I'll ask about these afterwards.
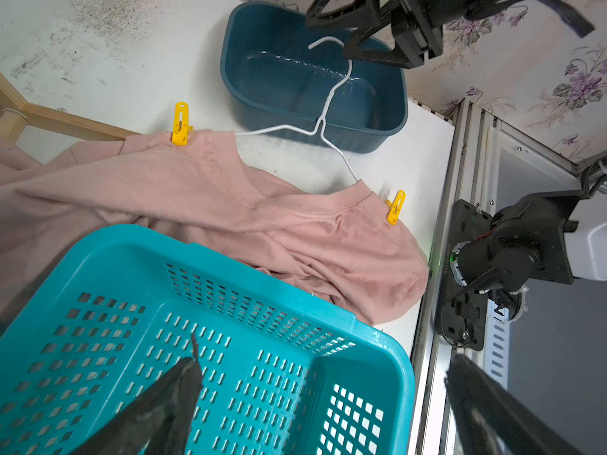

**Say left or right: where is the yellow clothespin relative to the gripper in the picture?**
right

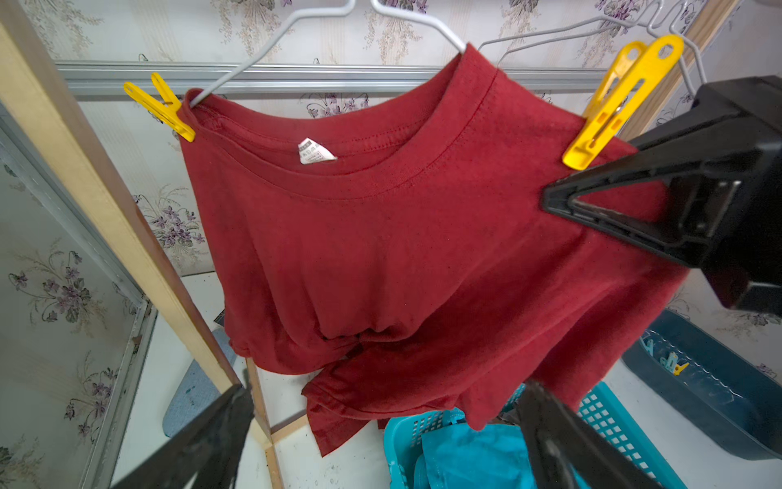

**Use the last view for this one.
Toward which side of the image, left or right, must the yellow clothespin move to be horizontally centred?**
right

